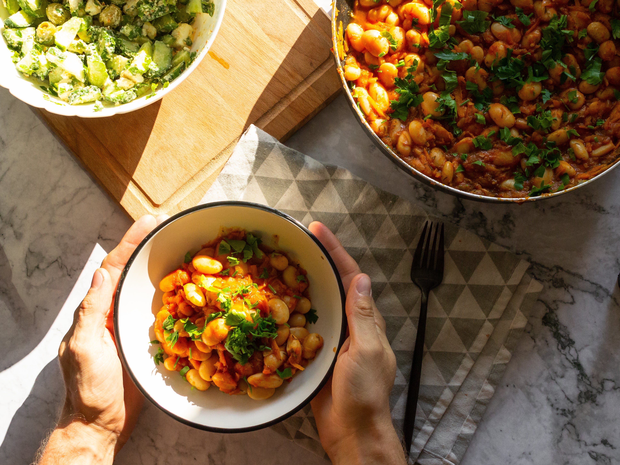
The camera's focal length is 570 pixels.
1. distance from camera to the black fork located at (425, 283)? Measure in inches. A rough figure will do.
The distance between the lens and the black fork located at (425, 283) is 19 in.
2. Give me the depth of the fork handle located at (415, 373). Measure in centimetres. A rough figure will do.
From the lens, the fork handle located at (415, 373) is about 49 cm away.
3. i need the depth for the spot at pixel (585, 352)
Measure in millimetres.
Seen from the camera, the spot at pixel (585, 352) lies at a depth of 521 mm.
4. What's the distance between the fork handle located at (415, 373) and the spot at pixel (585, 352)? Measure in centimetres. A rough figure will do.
The vector from the fork handle located at (415, 373) to the spot at pixel (585, 352) has a length of 17 cm.
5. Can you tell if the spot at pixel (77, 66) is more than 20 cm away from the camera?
Yes.
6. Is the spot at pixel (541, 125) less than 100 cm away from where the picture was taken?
Yes.
